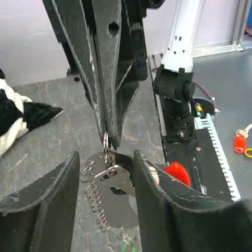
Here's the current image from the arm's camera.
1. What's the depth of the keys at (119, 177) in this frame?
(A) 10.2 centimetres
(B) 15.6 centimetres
(B)
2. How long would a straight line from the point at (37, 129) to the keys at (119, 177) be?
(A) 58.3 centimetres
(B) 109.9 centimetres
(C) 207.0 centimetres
(A)
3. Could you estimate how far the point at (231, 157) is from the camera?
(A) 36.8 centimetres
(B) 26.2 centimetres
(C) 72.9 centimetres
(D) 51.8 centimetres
(D)
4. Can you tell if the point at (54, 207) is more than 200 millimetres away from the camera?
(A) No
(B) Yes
(A)
